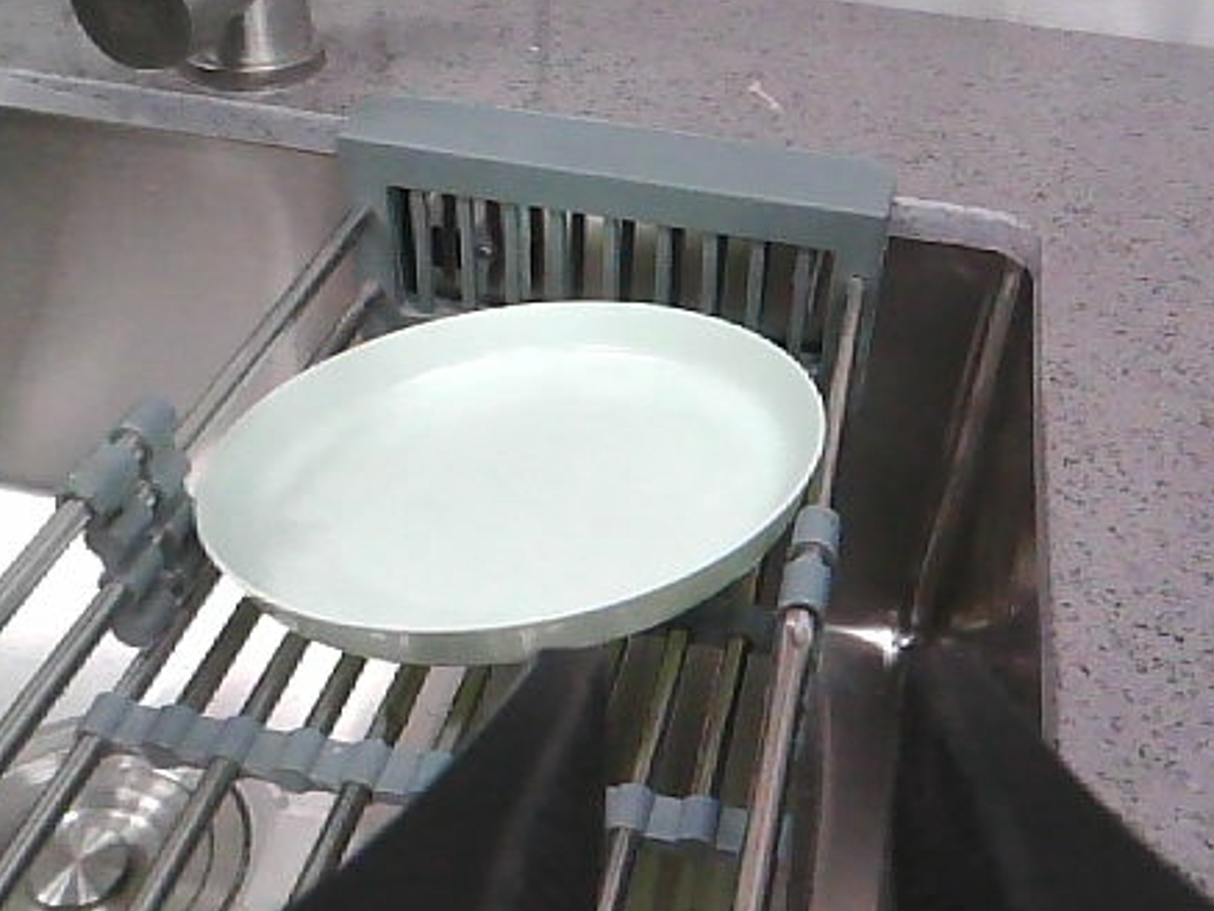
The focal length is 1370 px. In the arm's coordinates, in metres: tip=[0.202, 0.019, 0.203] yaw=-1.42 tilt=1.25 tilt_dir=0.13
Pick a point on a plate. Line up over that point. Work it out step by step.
Plate: at (509, 465)
Spot straight below the gripper: below the picture
Error right in the picture ≈ -0.062 m
Error up in the picture ≈ 0.249 m
Picture right, in the arm's axes = (cos(yaw), sin(yaw)) = (cos(-1.42), sin(-1.42)) = (0.150, -0.989)
Picture up, in the arm's axes = (-sin(yaw), cos(yaw)) = (0.989, 0.150)
Move = error right × picture right + error up × picture up = -0.062 × (0.150, -0.989) + 0.249 × (0.989, 0.150) = (0.237, 0.099) m
New position = tip + move = (0.202, 0.019) + (0.237, 0.099) = (0.439, 0.118) m
Distance to move = √(0.237² + 0.099²) = 0.257 m
Lined up before moving (within 0.02 m)? 0.257 ≥ 0.02, so no
